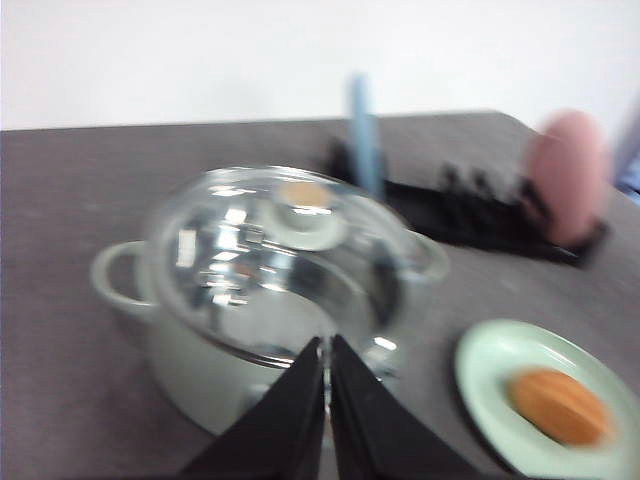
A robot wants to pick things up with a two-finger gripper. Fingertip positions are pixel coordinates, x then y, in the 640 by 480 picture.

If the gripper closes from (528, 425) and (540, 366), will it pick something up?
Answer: Yes

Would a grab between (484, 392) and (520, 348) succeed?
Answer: No

